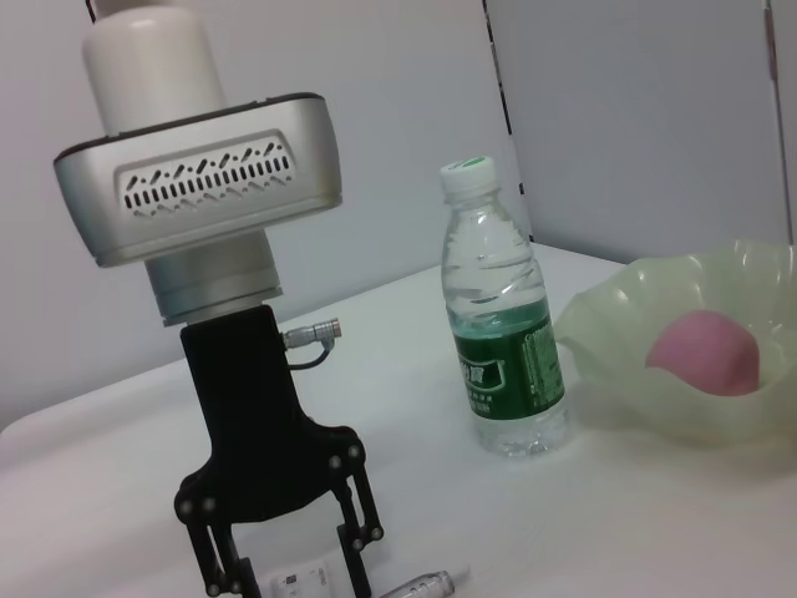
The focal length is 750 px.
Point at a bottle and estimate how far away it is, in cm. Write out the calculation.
Location: (493, 287)
Endpoints: (466, 161), (529, 454)
Span in the image = sqrt((529 - 466)^2 + (454 - 161)^2) = 300 px
True span: about 17.7 cm
Depth = focal length * true span / span in the image = 750 * 17.7 / 300 = 44.2 cm
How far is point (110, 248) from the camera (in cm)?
27.2
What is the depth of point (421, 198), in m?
0.878
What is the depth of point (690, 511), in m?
0.375
